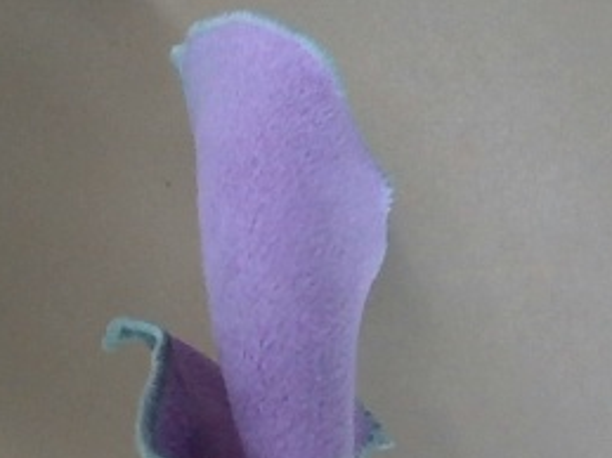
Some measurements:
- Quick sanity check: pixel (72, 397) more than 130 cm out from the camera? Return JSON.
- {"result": false}
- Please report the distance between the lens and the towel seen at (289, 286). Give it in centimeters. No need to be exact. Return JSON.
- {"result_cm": 18}
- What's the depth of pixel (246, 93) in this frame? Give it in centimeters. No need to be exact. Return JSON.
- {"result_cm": 19}
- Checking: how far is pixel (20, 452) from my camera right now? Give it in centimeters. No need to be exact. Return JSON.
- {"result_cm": 61}
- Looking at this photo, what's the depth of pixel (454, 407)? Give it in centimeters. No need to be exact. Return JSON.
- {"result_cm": 62}
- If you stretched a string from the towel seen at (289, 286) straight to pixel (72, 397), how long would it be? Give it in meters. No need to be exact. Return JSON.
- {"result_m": 0.46}
